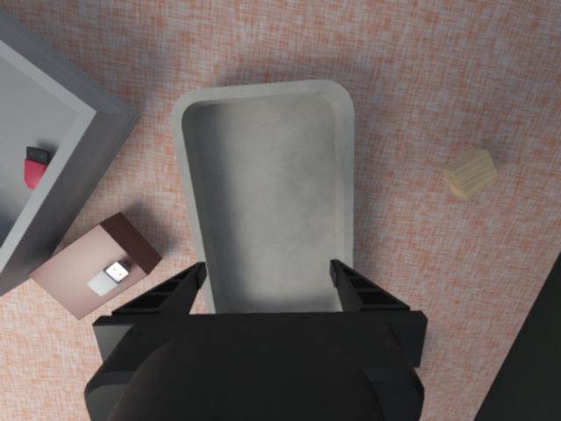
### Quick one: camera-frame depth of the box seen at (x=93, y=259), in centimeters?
Estimated at 19.6 centimeters.

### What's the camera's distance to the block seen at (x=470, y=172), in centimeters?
19.7 centimeters from the camera.

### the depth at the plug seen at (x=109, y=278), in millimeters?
Roughly 192 millimeters from the viewpoint.

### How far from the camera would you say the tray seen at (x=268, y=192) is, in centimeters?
21.0 centimeters.

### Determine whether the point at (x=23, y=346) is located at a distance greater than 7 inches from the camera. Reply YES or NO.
YES

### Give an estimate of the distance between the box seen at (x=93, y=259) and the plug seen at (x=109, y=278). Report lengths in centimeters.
I get 2.0 centimeters.

